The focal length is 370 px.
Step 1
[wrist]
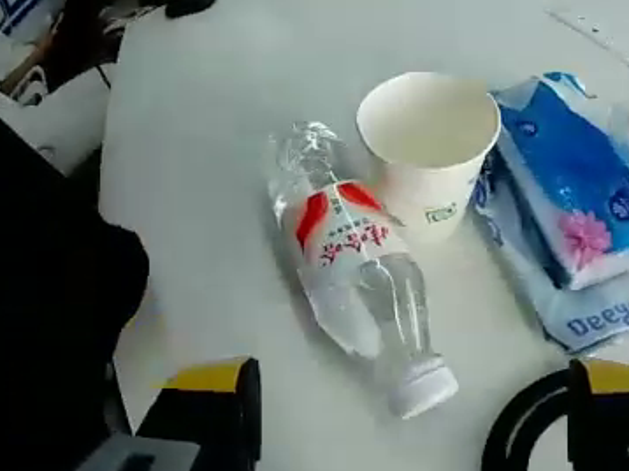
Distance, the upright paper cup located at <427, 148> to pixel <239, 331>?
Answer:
0.16 m
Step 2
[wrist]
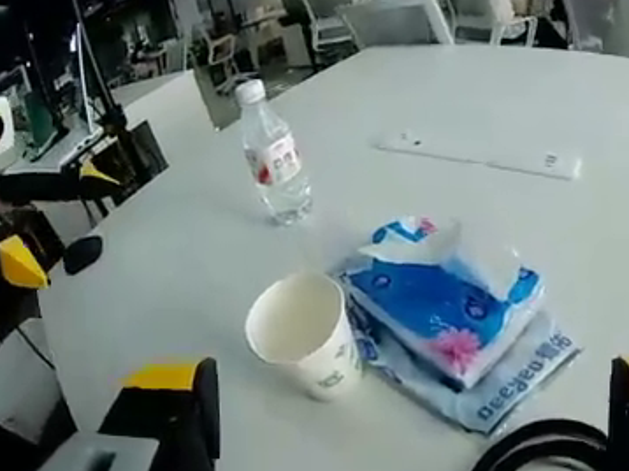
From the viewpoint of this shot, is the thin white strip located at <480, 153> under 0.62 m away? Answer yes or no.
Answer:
yes
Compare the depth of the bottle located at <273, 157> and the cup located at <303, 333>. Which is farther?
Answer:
the bottle
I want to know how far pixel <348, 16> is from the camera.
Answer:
1.18 m
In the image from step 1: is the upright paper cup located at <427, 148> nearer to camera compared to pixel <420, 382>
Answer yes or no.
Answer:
no
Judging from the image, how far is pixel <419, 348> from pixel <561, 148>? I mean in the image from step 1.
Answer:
0.16 m
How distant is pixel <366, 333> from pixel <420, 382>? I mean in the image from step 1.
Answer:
0.04 m
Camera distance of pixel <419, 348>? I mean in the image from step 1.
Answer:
0.18 m
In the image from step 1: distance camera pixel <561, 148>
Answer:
0.20 m
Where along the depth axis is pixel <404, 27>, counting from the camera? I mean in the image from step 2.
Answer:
1.03 m
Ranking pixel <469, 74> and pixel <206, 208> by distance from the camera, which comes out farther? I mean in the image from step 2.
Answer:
pixel <469, 74>
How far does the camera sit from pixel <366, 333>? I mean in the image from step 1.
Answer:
0.19 m
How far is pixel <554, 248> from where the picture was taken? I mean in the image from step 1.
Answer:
0.18 m
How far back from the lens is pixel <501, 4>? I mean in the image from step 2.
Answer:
1.80 m
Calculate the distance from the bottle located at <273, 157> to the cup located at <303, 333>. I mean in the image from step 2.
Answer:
0.22 m
